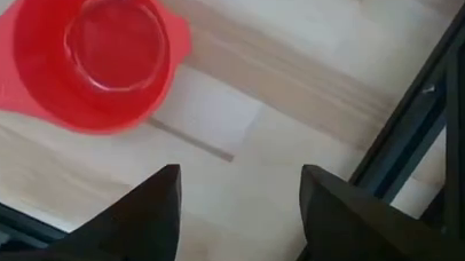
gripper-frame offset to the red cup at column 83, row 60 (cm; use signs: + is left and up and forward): [8.4, 1.3, 11.6]
